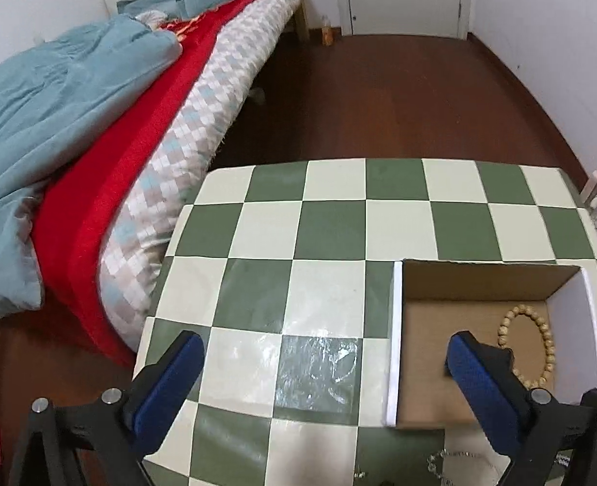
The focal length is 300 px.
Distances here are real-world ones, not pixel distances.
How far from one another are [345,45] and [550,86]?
1.31m

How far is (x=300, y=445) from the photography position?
21.3 cm

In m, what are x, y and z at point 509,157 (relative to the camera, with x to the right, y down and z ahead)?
(0.811, -0.339, 0.907)

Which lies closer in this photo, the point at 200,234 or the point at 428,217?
the point at 428,217

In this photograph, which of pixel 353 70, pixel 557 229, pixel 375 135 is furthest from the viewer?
pixel 353 70

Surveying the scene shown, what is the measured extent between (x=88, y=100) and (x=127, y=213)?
358mm

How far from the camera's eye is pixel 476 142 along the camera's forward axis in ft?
3.19

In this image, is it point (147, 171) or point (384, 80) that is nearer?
point (147, 171)

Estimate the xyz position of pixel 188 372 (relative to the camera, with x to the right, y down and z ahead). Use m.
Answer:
(-0.040, 0.045, 0.094)

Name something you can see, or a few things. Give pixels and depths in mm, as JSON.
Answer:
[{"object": "green-and-cream checkered counter", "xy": [332, 226], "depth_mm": 328}, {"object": "open brown cardboard box", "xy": [424, 329], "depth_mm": 247}]

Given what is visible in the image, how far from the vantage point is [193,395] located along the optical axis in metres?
0.25

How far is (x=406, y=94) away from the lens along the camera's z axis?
1.21 metres

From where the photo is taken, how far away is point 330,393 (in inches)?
9.24

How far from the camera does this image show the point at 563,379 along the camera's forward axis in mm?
168

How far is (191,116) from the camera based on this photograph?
0.52m

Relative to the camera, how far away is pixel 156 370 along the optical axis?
0.263ft

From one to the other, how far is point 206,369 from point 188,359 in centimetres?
19.7

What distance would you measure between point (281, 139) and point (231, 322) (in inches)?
39.09
